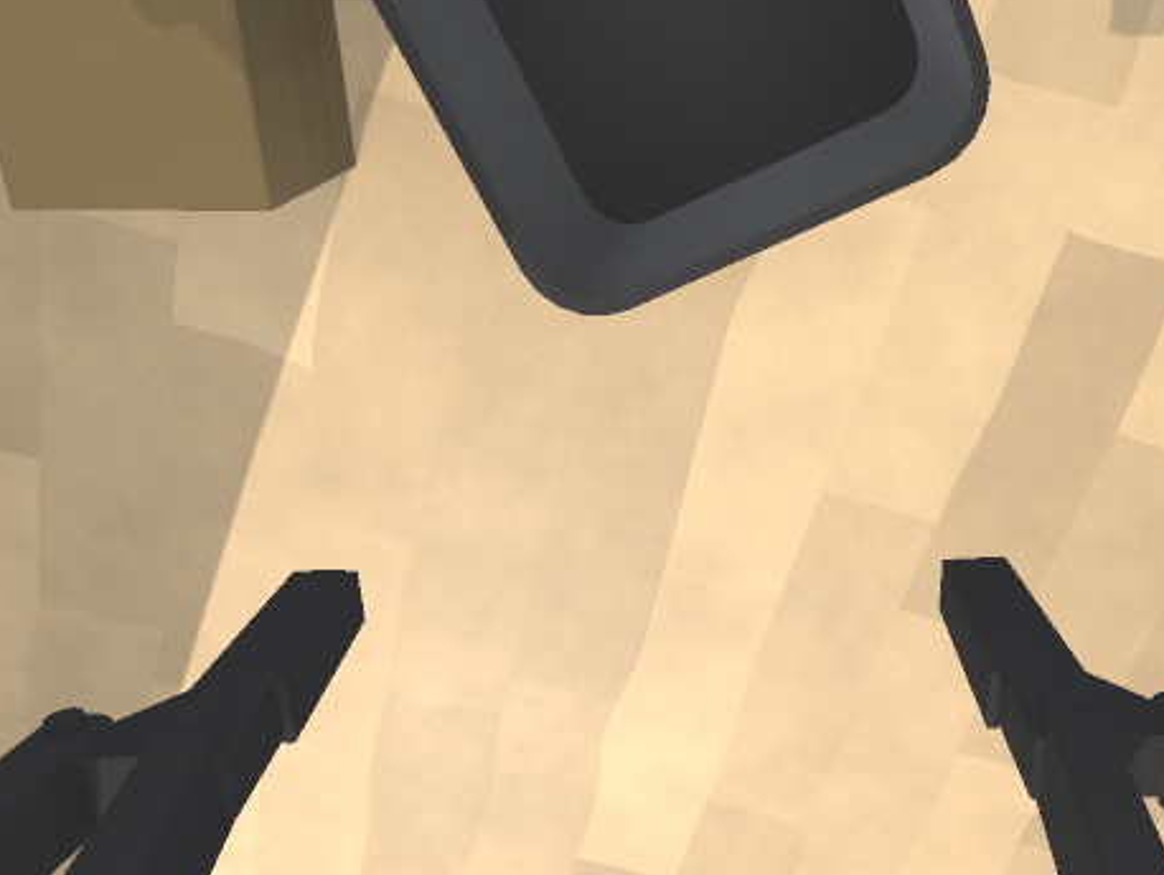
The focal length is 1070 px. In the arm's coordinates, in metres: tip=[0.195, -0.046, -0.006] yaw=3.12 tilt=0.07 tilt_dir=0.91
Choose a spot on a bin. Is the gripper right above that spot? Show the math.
Bin: at (664, 36)
Spot straight below the gripper: (683, 389)
Gap right in the picture ≈ -0.002 m
Gap up in the picture ≈ 0.079 m
Picture right, in the arm's axes = (cos(yaw), sin(yaw)) = (cos(3.12), sin(3.12)) = (-1.000, 0.022)
Picture up, in the arm's axes = (-sin(yaw), cos(yaw)) = (-0.022, -1.000)
Move = gap right · picture right + gap up · picture up = -0.002 · (-1.000, 0.022) + 0.079 · (-0.022, -1.000) = (0.000, -0.079) m
New position = tip + move = (0.195, -0.046) + (0.000, -0.079) = (0.195, -0.125) m
Distance to move = √(0.000² + (-0.079)²) = 0.079 m
Lined up (within 0.02 m)? 0.079 ≥ 0.02, so no
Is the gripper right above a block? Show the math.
Block: at (153, 59)
Spot straight below the gripper: (683, 389)
Gap right in the picture ≈ -0.085 m
Gap up in the picture ≈ 0.078 m
Picture right, in the arm's axes = (cos(yaw), sin(yaw)) = (cos(3.12), sin(3.12)) = (-1.000, 0.022)
Picture up, in the arm's axes = (-sin(yaw), cos(yaw)) = (-0.022, -1.000)
Move = gap right · picture right + gap up · picture up = -0.085 · (-1.000, 0.022) + 0.078 · (-0.022, -1.000) = (0.083, -0.080) m
New position = tip + move = (0.195, -0.046) + (0.083, -0.080) = (0.278, -0.126) m
Distance to move = √(0.083² + (-0.080)²) = 0.115 m
Lined up (within 0.02 m)? 0.115 ≥ 0.02, so no
